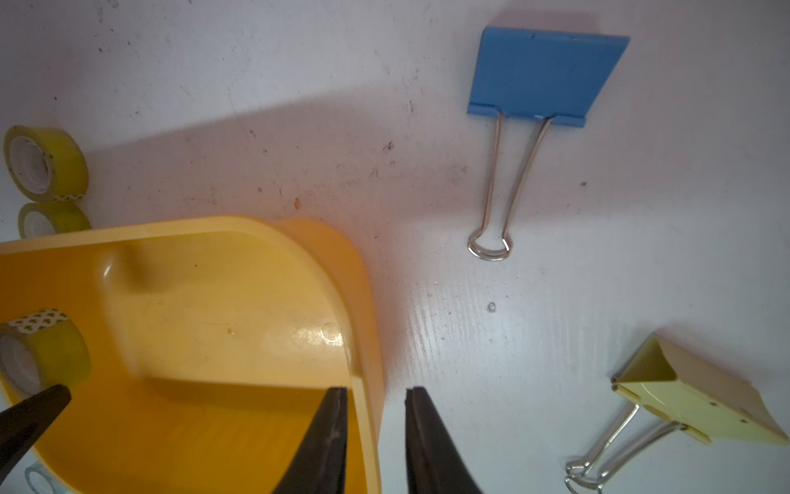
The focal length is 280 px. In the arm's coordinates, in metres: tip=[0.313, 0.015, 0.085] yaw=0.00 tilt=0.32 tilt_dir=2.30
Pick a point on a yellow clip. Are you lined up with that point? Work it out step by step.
Yellow clip: at (693, 406)
Going straight down, the gripper lands at: (413, 306)
Error right in the picture ≈ 0.134 m
Error up in the picture ≈ -0.025 m
Picture right, in the arm's axes = (cos(yaw), sin(yaw)) = (cos(0.00), sin(0.00)) = (1.000, 0.000)
Picture up, in the arm's axes = (-sin(yaw), cos(yaw)) = (0.000, 1.000)
Move = error right × picture right + error up × picture up = 0.134 × (1.000, 0.000) + (-0.025) × (0.000, 1.000) = (0.134, -0.025) m
New position = tip + move = (0.313, 0.015) + (0.134, -0.025) = (0.447, -0.010) m
Length of the move = √(0.134² + (-0.025)²) = 0.136 m
Lined up (within 0.02 m)? 0.136 ≥ 0.02, so no
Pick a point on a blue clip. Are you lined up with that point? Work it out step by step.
Blue clip: at (543, 73)
Going straight down, the gripper lands at: (413, 306)
Error right in the picture ≈ 0.053 m
Error up in the picture ≈ 0.111 m
Picture right, in the arm's axes = (cos(yaw), sin(yaw)) = (cos(0.00), sin(0.00)) = (1.000, 0.000)
Picture up, in the arm's axes = (-sin(yaw), cos(yaw)) = (0.000, 1.000)
Move = error right × picture right + error up × picture up = 0.053 × (1.000, 0.000) + 0.111 × (0.000, 1.000) = (0.053, 0.111) m
New position = tip + move = (0.313, 0.015) + (0.053, 0.111) = (0.366, 0.126) m
Length of the move = √(0.053² + 0.111²) = 0.123 m
Lined up (within 0.02 m)? 0.123 ≥ 0.02, so no
